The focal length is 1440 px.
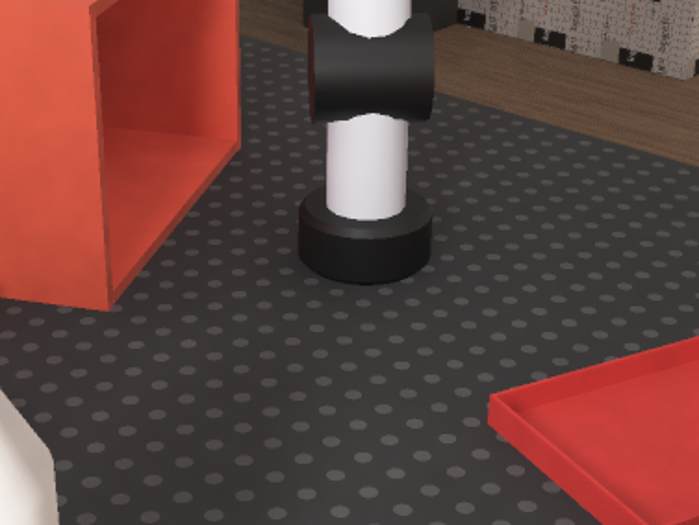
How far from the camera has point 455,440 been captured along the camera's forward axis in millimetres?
672

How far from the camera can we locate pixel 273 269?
0.827 metres

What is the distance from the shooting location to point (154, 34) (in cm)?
96.6

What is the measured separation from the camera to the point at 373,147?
78.8 centimetres

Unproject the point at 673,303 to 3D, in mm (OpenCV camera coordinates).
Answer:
(180, 23, 800)

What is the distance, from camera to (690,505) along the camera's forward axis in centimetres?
62.5

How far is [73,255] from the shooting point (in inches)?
30.22

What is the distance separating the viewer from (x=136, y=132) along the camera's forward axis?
0.996m

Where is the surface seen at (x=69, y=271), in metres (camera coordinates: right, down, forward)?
(-0.151, 0.005, 0.773)

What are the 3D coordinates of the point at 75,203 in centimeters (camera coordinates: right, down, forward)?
(-14.5, -3.1, 75.3)

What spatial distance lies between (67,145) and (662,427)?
1.082 ft

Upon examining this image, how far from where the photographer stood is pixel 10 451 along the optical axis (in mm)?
393

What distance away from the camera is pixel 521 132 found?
40.57 inches
